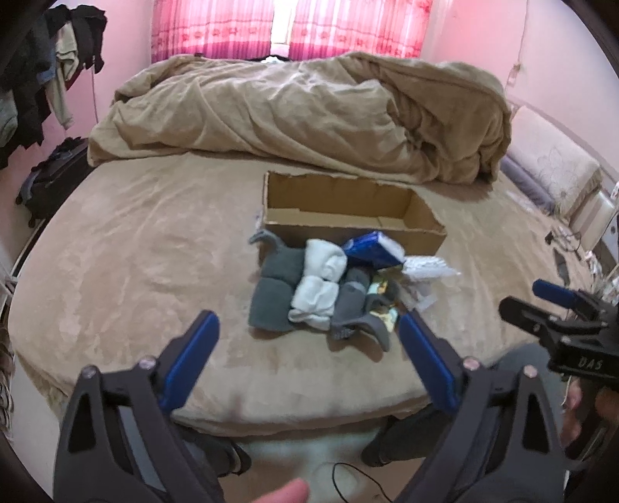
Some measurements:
Input: Which of the spot at (144, 325) and the spot at (171, 70) is at the front, depth-wise?
Output: The spot at (144, 325).
Input: How far does the spot at (227, 58) sit from the spot at (268, 343)?
Output: About 2868 mm.
Input: how far away is the spot at (268, 343) from the camera in this shot
Output: About 239 mm.
Input: What's the distance from my viewpoint to the spot at (227, 58)?
Output: About 1864 mm.
Input: Are the camera and the spot at (335, 303) separated by more than 500 mm?
Output: No.
Input: Looking at this photo, would you say the spot at (460, 123) is nearer to the camera than the spot at (356, 78)?
Output: Yes.
